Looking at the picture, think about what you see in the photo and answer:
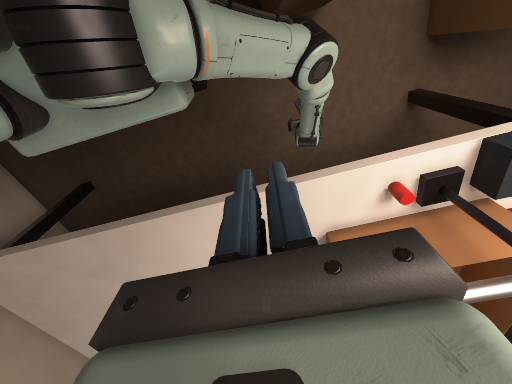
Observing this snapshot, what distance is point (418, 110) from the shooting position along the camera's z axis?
129.5 cm

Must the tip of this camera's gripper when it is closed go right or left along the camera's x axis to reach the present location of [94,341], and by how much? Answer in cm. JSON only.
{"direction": "left", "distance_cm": 4.9}

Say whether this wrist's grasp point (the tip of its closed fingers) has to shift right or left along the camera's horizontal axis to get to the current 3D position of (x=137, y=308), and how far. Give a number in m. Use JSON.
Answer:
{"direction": "left", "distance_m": 0.040}

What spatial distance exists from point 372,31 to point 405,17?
0.156 metres

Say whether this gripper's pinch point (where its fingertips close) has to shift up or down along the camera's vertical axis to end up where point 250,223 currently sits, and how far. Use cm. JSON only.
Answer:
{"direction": "down", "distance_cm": 2.1}

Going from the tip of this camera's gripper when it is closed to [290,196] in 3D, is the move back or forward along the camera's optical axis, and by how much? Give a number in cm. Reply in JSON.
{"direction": "back", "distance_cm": 4.7}

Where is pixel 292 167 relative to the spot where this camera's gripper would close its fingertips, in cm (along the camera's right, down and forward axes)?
(24.3, -16.0, 132.5)

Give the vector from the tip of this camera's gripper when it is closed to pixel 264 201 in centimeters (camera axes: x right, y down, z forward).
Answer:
(2.3, 3.8, 56.5)

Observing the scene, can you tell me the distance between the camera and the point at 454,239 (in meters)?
0.641

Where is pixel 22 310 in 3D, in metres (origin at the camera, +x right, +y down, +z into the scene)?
(-1.099, 0.558, 1.024)

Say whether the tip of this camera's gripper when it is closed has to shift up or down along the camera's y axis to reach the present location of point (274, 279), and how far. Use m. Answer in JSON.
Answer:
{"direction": "down", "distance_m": 0.030}

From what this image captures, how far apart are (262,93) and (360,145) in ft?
2.331

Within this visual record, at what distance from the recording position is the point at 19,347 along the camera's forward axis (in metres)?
1.287

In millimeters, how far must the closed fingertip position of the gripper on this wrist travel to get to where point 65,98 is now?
197

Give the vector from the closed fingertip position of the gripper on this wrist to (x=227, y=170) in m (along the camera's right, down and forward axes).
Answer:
(-0.199, -0.140, 1.325)

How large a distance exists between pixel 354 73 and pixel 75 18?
1316 millimetres

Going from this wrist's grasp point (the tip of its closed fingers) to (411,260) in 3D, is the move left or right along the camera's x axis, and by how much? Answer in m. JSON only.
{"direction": "right", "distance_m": 0.033}

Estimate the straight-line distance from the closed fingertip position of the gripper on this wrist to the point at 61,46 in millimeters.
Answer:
196

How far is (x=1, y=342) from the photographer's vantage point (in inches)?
48.00

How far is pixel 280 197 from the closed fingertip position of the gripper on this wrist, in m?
0.047
